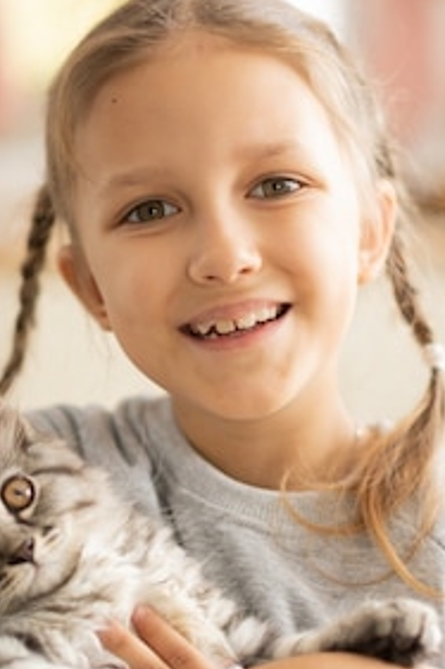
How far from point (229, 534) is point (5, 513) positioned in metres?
0.15

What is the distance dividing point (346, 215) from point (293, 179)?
53 mm

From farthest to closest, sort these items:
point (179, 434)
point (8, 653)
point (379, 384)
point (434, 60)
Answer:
point (434, 60) > point (379, 384) > point (179, 434) > point (8, 653)

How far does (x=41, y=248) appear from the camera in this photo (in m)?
1.33

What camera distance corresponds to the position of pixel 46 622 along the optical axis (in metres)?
1.07

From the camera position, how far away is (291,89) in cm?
116

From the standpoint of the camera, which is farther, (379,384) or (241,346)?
(379,384)

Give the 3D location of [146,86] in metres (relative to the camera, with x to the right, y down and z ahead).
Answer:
(-0.05, -0.16, 1.14)

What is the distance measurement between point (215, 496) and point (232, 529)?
0.03 m

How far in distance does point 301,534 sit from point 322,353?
12cm

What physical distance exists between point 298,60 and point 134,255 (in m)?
0.17

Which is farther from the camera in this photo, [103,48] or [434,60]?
[434,60]

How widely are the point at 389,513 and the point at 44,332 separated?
6.07 feet

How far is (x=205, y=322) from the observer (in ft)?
3.72

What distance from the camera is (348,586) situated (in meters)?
1.15

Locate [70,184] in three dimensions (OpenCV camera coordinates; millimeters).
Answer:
(-105, -103, 1233)

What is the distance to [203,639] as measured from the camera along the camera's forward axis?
1.11 m

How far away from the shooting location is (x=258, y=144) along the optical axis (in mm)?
1131

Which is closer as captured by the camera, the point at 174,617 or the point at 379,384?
the point at 174,617

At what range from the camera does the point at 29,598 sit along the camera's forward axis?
110cm

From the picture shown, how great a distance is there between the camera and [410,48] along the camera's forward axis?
13.8ft

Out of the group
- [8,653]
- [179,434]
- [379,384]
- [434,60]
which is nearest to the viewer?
[8,653]

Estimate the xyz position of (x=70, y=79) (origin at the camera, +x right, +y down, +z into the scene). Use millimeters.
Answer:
(-103, -173, 1214)
